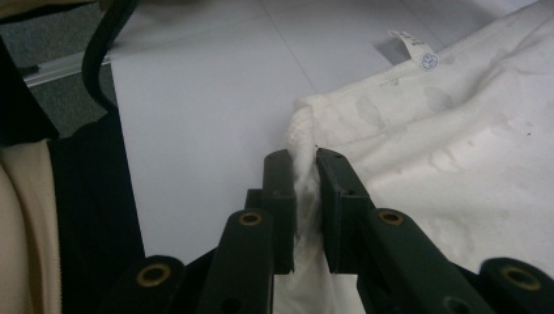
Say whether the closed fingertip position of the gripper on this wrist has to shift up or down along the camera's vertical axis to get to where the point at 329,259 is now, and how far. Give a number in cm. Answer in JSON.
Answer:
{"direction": "down", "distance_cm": 2.3}

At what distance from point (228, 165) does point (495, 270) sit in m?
0.112

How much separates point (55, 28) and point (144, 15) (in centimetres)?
128.7

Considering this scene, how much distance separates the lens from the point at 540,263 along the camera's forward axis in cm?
10.2

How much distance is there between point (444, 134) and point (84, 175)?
0.253 metres

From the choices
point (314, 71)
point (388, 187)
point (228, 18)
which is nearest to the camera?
point (388, 187)

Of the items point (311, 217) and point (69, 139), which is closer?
point (311, 217)

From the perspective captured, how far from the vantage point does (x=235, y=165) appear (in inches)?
5.64

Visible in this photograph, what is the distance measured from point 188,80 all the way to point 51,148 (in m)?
0.166

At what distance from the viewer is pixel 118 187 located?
0.223 meters

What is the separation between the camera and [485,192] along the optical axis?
11.5cm

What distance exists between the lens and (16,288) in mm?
167

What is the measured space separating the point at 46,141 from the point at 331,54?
0.845 ft

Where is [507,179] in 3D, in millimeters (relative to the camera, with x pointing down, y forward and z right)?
(10, 121, 99)

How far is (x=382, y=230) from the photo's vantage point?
65mm

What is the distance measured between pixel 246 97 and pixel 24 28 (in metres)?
1.459

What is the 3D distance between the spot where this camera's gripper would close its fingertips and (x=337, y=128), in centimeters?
4.2

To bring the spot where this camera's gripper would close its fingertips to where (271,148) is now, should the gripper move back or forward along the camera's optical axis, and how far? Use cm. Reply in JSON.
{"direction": "forward", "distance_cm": 3.5}

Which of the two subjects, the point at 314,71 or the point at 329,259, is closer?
the point at 329,259

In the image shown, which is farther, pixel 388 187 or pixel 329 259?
pixel 388 187

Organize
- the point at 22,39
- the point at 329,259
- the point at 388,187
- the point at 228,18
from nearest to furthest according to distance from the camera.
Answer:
the point at 329,259, the point at 388,187, the point at 228,18, the point at 22,39

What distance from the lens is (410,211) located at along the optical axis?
4.28 inches

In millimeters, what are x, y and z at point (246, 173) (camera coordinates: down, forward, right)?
(8, 142, -15)

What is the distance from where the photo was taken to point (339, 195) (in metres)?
0.075

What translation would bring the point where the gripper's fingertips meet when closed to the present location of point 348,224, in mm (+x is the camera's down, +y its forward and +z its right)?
(11, -37, 10)

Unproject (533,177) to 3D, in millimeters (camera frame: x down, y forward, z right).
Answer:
(9, 122, 111)

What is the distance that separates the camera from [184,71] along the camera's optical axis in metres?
0.171
